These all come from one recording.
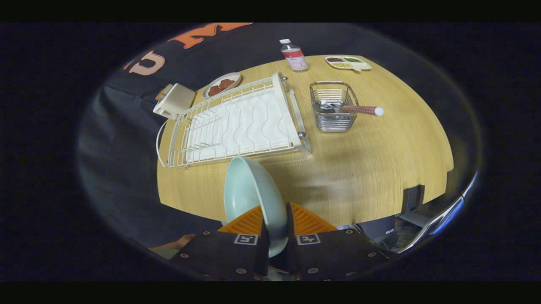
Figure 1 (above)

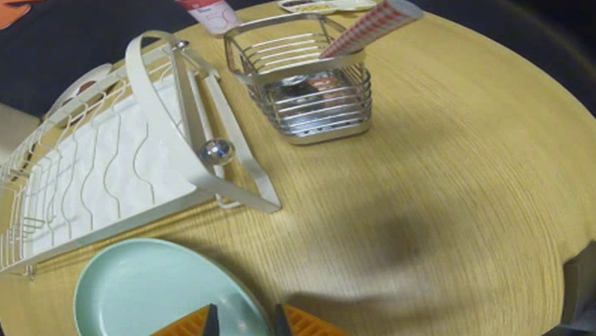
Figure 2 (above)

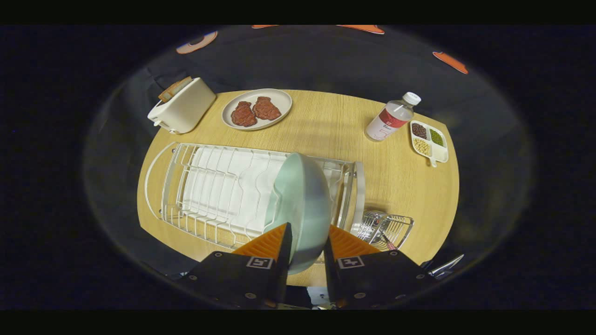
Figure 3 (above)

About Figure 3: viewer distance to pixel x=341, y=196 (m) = 0.310
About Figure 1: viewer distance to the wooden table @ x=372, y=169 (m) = 0.227
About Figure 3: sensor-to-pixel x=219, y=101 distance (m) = 0.378
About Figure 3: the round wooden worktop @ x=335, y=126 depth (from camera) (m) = 0.345
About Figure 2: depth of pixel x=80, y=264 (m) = 0.199
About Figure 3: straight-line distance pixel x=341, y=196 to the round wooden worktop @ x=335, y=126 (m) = 0.180
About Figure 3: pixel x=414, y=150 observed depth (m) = 0.326
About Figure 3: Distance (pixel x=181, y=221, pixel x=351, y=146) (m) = 0.517
